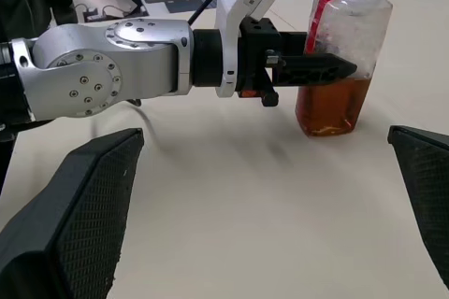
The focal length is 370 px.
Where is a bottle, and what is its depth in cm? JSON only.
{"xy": [350, 18], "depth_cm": 28.8}
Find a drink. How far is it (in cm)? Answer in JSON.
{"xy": [326, 109], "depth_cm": 33.6}
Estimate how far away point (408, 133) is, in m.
0.10
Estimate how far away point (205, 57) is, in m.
0.29
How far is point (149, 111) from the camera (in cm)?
39.3
